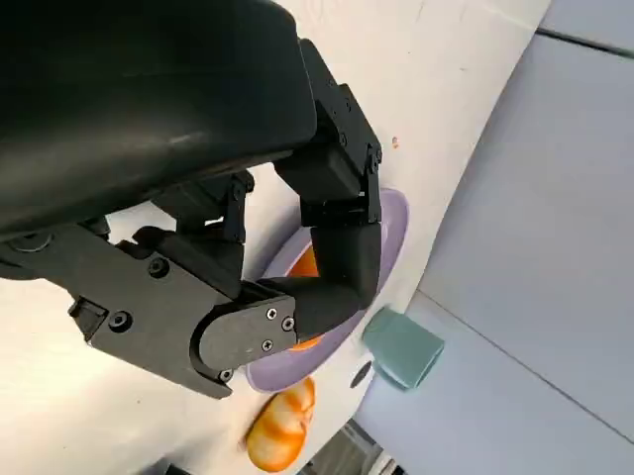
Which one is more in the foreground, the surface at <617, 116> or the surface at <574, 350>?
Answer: The surface at <617, 116> is in front.
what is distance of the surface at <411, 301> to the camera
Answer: The depth is 618 millimeters.
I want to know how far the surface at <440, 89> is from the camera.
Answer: Depth: 342 millimeters.
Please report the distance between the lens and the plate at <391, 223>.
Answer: Around 357 millimeters.
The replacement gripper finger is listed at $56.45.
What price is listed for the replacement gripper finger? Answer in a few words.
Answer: $56.45
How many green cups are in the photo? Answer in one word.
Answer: One
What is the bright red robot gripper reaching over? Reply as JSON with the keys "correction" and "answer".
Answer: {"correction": "The gripper is black, not bright red.", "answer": "a purple dish"}
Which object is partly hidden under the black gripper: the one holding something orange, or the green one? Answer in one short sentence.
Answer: The one holding something orange is partly hidden under the black gripper.
